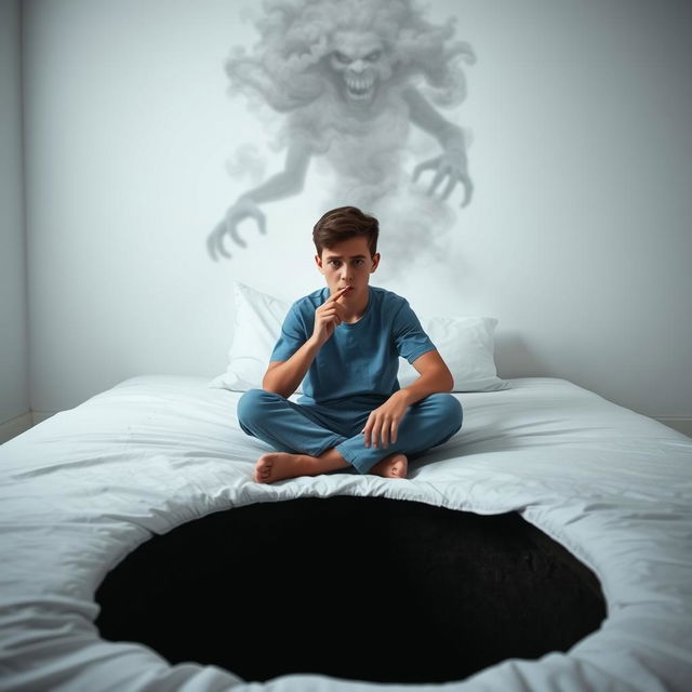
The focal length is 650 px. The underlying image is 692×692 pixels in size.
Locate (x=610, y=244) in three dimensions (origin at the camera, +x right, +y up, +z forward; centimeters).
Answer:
(113, 43, 278)

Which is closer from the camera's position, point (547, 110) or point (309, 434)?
point (309, 434)

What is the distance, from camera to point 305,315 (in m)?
1.81

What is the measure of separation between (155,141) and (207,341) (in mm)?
866

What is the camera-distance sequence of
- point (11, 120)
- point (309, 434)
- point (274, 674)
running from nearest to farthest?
point (274, 674) < point (309, 434) < point (11, 120)

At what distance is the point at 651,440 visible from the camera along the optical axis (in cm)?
169

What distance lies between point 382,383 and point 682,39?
2109mm

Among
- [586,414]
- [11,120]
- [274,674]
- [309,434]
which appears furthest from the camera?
[11,120]

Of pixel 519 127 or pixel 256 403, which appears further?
pixel 519 127

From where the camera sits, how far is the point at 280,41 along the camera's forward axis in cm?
266

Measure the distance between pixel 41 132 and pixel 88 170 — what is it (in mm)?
246

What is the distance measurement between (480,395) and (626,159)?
4.09 feet

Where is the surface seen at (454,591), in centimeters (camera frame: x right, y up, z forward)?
(19, -44, 116)

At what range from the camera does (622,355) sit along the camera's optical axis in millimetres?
2836

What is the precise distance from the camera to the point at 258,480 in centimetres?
140

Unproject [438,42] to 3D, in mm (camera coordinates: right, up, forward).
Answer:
(380, 1248, 2672)

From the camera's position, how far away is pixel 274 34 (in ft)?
8.73

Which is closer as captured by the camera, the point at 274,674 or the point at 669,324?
the point at 274,674

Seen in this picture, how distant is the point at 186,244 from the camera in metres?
2.76

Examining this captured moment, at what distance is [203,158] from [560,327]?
5.53ft

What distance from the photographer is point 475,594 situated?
1.14m

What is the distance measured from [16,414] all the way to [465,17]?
2.50m

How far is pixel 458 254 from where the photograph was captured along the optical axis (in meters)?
2.76
